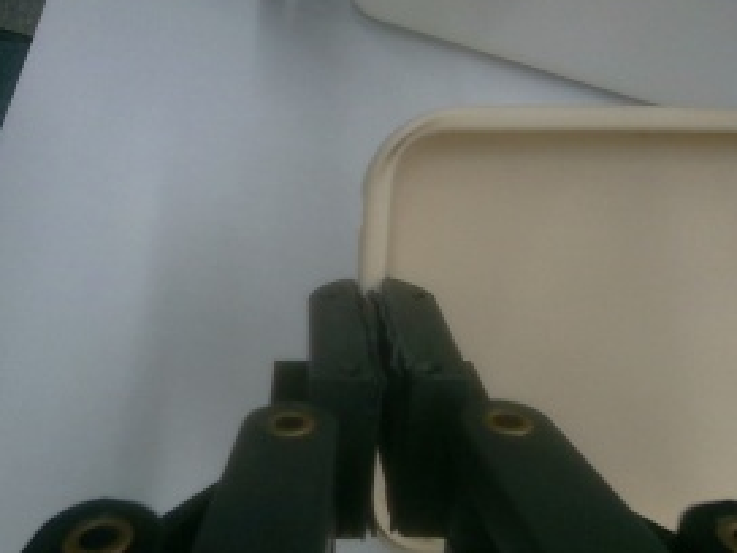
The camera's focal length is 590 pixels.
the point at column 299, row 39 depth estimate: 25.6 cm
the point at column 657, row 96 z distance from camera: 31.7 cm
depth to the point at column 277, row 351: 18.9 cm
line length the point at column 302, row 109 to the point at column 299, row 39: 3.9 cm
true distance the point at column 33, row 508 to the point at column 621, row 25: 29.6 cm
